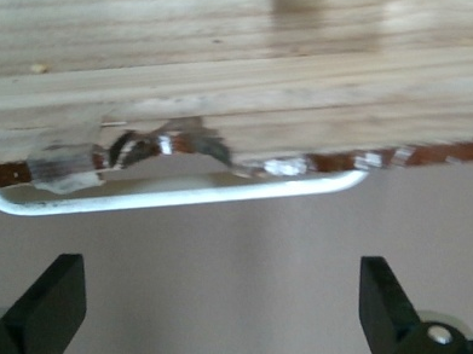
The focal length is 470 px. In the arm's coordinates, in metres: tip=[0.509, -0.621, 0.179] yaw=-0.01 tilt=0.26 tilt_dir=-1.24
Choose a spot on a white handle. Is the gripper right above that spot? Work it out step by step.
White handle: at (130, 193)
Spot straight below the gripper: (215, 170)
Offset right in the image: about -0.036 m
Offset up in the image: about 0.015 m (measured in the arm's xy plane; from this camera angle, the point appears below the landing spot)
Image right, in the arm's axes = (cos(yaw), sin(yaw)) = (cos(-0.01), sin(-0.01)) = (1.000, -0.010)
Image up, in the arm's axes = (-sin(yaw), cos(yaw)) = (0.010, 1.000)
Move = offset right * image right + offset up * image up = -0.036 * (1.000, -0.010) + 0.015 * (0.010, 1.000) = (-0.036, 0.015) m
Goal = tip + move = (0.509, -0.621) + (-0.036, 0.015) = (0.473, -0.606) m
Length of the move = sqrt((-0.036)^2 + 0.015^2) = 0.039 m
Lined up (within 0.02 m)? 0.039 >= 0.02, so no
